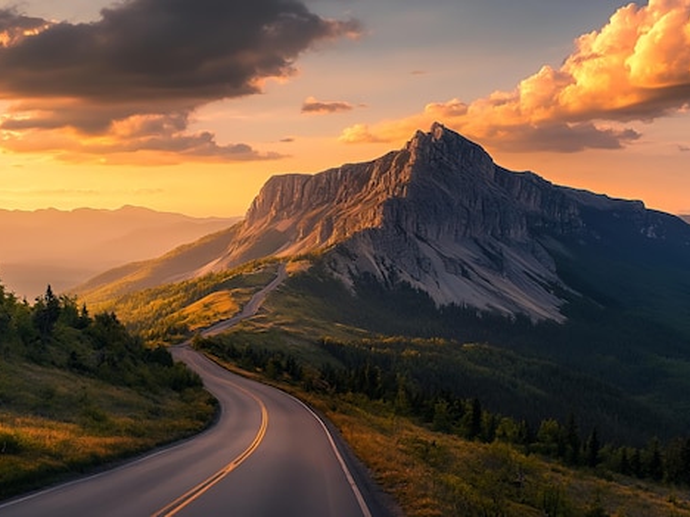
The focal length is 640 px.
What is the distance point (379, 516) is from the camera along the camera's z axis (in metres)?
20.2

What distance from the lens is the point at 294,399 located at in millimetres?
68661

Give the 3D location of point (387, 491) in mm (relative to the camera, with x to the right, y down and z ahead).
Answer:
(1633, 9061, 24784)

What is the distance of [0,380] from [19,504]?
2321 centimetres

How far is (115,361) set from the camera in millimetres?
61245

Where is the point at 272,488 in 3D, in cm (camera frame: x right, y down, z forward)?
(-271, 853, 2367)

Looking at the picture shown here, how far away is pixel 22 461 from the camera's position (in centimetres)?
2375

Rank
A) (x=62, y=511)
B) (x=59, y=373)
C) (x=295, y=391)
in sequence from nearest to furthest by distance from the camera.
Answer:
(x=62, y=511) < (x=59, y=373) < (x=295, y=391)

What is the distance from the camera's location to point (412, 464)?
30.8 metres

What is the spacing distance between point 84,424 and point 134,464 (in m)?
9.04

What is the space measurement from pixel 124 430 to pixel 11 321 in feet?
83.1

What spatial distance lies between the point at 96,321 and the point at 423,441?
46483 mm

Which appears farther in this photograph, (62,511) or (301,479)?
(301,479)

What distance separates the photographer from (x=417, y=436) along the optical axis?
48.0m

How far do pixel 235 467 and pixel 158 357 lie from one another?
52528mm

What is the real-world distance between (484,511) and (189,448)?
18.7 meters

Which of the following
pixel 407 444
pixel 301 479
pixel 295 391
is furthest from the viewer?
pixel 295 391

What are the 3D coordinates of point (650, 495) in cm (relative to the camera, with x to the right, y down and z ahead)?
(2521, 1957, 5238)

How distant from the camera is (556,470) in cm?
5559

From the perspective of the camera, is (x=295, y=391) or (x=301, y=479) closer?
(x=301, y=479)

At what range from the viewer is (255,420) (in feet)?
164

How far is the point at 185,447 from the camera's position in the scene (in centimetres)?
3525

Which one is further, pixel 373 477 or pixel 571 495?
pixel 571 495
